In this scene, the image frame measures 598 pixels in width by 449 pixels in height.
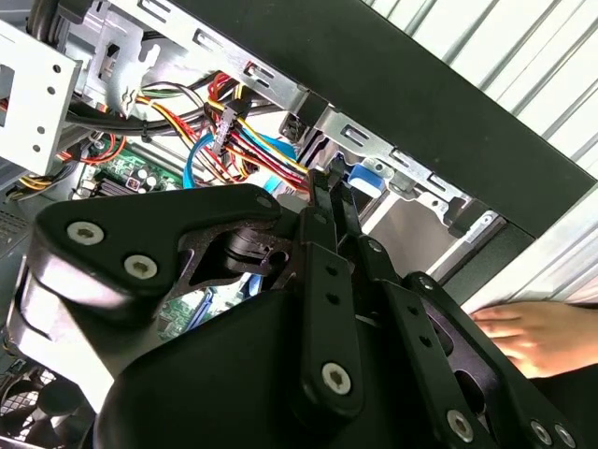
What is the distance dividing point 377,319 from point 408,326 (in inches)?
0.48

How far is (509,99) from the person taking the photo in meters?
0.32

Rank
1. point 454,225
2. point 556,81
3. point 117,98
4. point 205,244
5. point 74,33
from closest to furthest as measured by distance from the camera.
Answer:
point 205,244 → point 454,225 → point 117,98 → point 74,33 → point 556,81

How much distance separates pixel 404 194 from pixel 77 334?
162 millimetres

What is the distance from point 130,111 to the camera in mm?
263

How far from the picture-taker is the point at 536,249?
0.39 m

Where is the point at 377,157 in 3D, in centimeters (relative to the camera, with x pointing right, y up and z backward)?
(3.6, 2.9, -16.6)

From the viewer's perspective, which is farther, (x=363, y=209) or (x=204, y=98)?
(x=204, y=98)

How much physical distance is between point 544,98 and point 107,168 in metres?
0.39

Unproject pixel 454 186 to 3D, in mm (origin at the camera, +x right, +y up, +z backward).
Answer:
(73, 17, -173)

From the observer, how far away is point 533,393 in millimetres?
90

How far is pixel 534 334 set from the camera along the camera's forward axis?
0.41 m

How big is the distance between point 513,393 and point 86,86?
293 millimetres

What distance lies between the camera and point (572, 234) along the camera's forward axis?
0.38m

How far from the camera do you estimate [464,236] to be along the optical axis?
0.19 meters

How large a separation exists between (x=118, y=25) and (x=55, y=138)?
11.1 centimetres

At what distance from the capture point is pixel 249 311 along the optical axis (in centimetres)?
8.0

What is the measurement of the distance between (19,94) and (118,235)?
0.13m

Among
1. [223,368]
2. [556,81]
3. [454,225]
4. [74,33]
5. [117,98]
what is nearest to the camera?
[223,368]

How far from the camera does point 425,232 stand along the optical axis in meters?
0.25

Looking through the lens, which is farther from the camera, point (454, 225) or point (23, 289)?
point (454, 225)

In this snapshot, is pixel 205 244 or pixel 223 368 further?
pixel 205 244

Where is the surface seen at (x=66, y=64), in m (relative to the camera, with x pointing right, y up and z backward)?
(-0.096, 0.066, -0.153)
